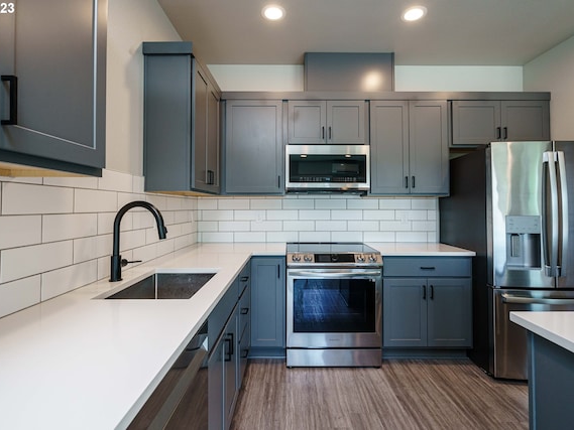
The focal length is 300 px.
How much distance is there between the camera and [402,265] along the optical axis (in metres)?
2.51

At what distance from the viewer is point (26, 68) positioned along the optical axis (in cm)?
69

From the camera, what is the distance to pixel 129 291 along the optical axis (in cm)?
146

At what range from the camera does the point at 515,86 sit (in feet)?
10.1

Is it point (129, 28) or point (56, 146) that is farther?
point (129, 28)

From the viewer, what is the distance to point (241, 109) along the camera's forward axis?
2.77 m

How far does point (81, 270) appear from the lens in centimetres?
136

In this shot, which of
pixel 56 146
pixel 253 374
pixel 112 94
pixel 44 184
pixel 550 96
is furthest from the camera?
pixel 550 96

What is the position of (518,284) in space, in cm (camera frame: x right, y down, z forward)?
(168, 51, 219)

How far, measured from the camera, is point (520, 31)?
247 centimetres

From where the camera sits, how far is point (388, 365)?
2.47 m

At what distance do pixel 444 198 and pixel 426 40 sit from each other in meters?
1.44

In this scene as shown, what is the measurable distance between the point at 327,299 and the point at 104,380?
1.98 m

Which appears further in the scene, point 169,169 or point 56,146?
point 169,169

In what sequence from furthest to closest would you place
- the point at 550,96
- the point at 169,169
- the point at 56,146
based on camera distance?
the point at 550,96, the point at 169,169, the point at 56,146

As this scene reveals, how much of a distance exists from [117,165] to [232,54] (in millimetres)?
1782

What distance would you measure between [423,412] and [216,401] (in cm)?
136

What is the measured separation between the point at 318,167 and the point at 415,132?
0.95 metres

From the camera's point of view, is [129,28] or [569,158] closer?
[129,28]

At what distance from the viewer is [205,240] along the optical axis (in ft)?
10.2

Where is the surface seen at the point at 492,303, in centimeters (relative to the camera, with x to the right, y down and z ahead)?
(153, 66, 224)

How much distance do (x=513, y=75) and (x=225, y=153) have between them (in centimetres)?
301

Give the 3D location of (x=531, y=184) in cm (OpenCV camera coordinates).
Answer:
(175, -22, 216)
